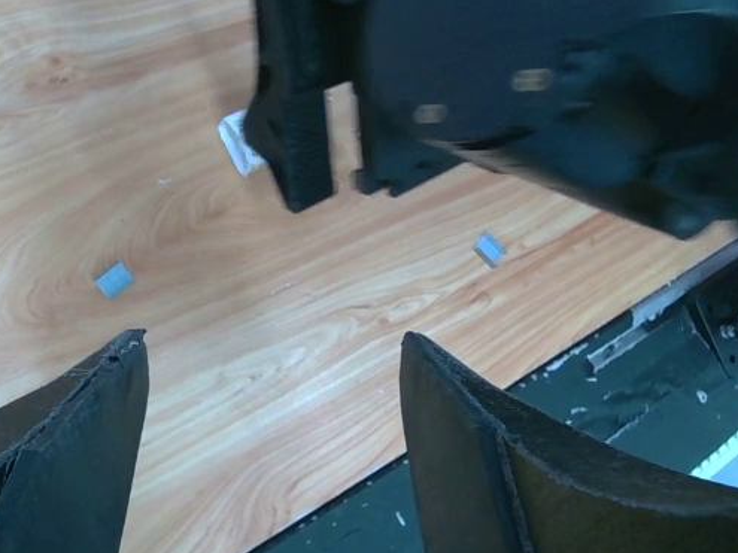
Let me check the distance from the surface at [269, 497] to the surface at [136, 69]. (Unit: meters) 0.245 meters.
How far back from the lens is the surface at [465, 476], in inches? 4.0 inches.
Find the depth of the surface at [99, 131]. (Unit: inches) 12.8 inches.
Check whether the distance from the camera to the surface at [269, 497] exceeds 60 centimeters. Nope.
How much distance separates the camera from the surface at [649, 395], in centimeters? 47.1 centimeters.
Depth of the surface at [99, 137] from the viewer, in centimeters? 32.5 centimeters.
